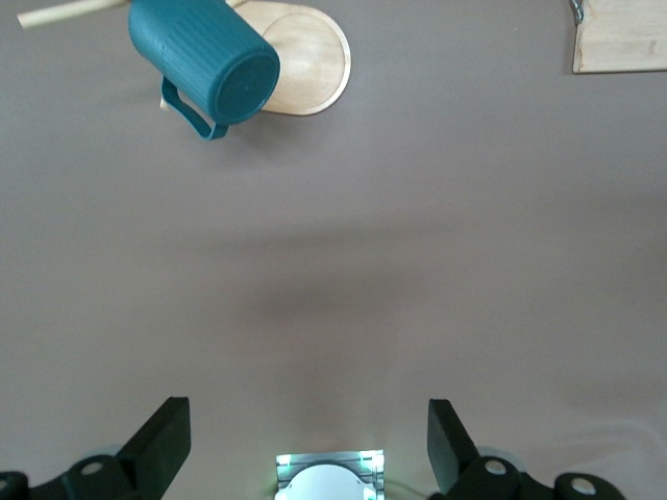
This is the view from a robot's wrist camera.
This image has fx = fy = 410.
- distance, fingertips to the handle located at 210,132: 29.4 centimeters
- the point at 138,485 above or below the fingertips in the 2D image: below
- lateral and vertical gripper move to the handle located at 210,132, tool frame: left 10.8 centimeters, up 15.6 centimeters
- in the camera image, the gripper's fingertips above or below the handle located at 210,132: below
